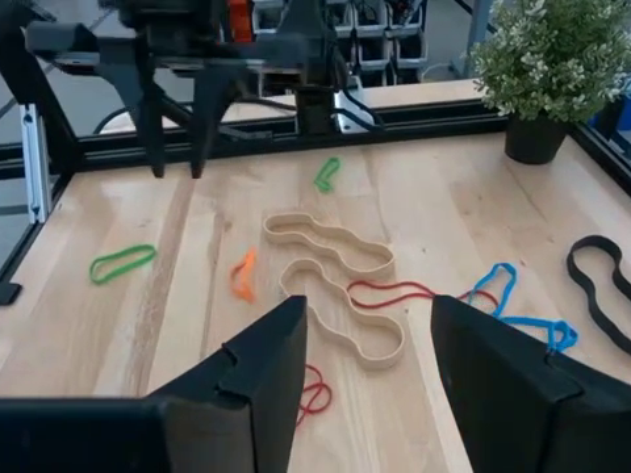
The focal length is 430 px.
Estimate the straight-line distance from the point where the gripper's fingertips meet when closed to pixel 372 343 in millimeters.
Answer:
283

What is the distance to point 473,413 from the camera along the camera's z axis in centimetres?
8.1

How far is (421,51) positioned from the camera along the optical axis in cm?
208.8

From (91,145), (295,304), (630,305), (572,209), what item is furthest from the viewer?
(91,145)

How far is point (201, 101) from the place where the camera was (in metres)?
0.289

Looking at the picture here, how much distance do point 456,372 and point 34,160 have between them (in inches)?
24.26

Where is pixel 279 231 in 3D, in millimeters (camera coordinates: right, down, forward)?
(-42, -5, 500)

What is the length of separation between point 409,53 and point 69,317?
6.801ft

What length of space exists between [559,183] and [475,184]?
0.104 m

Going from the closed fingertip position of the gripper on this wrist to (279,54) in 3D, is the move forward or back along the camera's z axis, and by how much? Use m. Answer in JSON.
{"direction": "forward", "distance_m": 0.188}

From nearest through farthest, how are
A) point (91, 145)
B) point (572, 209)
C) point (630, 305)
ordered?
point (630, 305) → point (572, 209) → point (91, 145)

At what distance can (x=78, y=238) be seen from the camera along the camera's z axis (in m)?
0.518

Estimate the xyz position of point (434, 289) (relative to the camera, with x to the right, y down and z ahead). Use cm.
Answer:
(11.8, 5.3, 41.6)

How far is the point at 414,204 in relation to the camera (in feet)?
1.686

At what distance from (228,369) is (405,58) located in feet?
7.500

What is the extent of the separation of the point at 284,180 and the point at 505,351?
1.690 ft

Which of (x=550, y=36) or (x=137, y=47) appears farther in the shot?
(x=550, y=36)

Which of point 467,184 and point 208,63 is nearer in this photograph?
point 208,63

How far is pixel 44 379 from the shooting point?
37.8cm

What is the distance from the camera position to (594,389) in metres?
0.058

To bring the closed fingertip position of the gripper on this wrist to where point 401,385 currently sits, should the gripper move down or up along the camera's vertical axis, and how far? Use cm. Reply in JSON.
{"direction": "down", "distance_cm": 10.4}

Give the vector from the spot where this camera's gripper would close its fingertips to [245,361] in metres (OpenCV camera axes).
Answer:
(-0.025, 0.001, -0.040)

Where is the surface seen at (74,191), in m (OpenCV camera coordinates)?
(-0.333, -0.063, 0.593)

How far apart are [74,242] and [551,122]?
0.589m

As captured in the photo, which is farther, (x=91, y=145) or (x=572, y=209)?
(x=91, y=145)

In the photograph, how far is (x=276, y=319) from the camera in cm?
8.8

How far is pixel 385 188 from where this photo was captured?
1.781 ft
